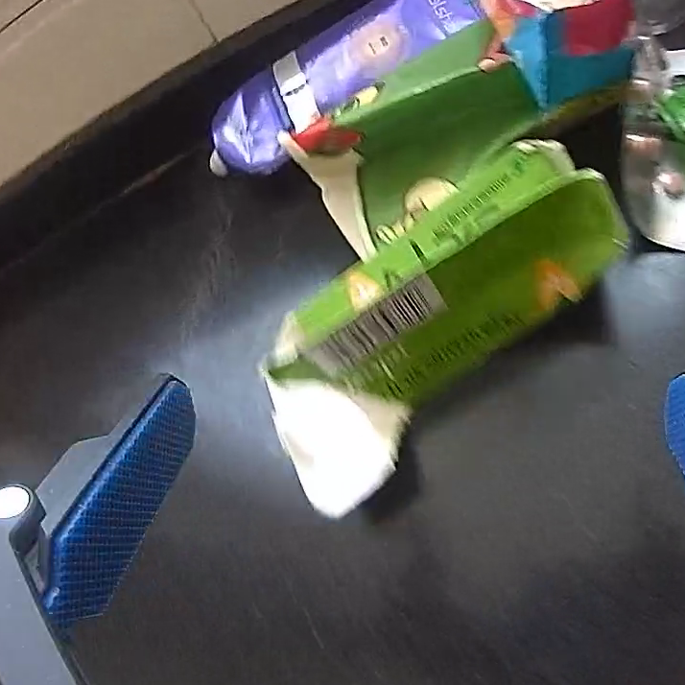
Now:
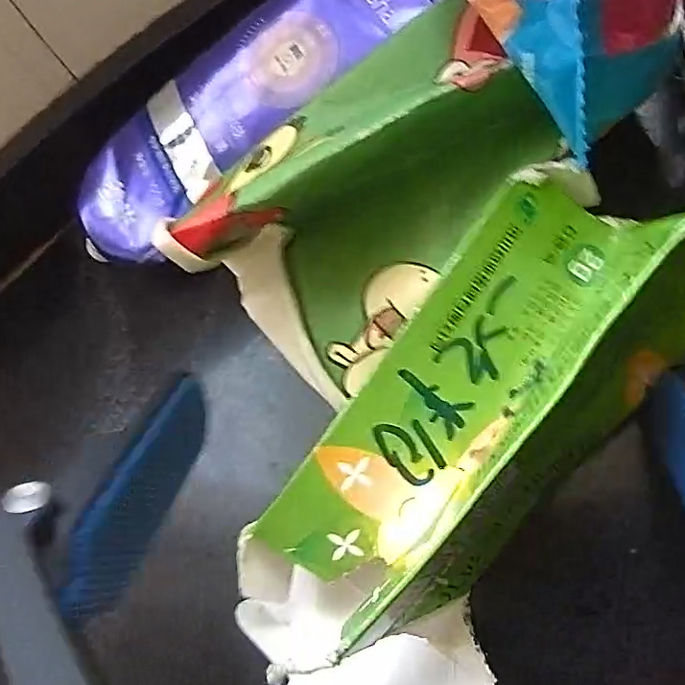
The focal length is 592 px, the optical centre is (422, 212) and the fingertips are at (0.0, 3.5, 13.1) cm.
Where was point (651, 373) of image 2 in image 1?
[562, 283]
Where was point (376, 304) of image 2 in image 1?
[412, 201]
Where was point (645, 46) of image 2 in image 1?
[598, 54]
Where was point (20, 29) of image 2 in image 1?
out of view
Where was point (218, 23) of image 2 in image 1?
[331, 16]
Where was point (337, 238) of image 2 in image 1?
[393, 163]
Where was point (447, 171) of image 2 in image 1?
[470, 128]
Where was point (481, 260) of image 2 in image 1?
[479, 189]
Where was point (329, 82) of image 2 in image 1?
[403, 64]
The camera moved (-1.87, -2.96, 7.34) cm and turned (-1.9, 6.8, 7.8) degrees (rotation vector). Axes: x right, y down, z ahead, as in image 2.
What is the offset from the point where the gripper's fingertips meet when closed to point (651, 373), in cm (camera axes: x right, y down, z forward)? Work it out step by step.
Match in image 1: (562, 283)
Lens distortion: too large to triangulate
Estimated depth ~ 11.2 cm
Right of the camera ~ 4.7 cm
Down from the camera ~ 3.3 cm
From the fingertips = (right, down, depth) - fingertips = (4.7, 3.3, 11.2) - (0.0, 3.5, 13.1) = (4.7, -0.2, -1.9) cm
Is that point where the fingertips would close? maybe
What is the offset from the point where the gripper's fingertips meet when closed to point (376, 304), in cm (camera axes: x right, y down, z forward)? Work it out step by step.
Match in image 1: (412, 201)
Lens distortion: small
Without the rotation = (412, 201) rotated by (1.9, -6.8, -7.8) degrees = (339, 187)
Shift in y = 187 - 304 = -117 px
Pixels from centre = 187 - 212 = -25 px
Depth = (focal length * move down - pixels from centre * move ahead) / shift = (592 * (-2.96) - (-25) * 7.34) / (-117) = (-1752.32 - (-183.5)) / (-117) = -1568.82 / (-117) = 13.4 cm
Right of the camera = (x - centre x) * depth / focal length = (376 - 422) * 13.4 / 592 = -1.0 cm
Down from the camera = (y - centre y) * depth / focal length = (304 - 212) * 13.4 / 592 = 2.1 cm
From the fingertips = (right, down, depth) - fingertips = (-1.0, 2.1, 13.4) - (0.0, 3.5, 13.1) = (-1.0, -1.4, 0.3) cm
Is that point where the fingertips would close? maybe
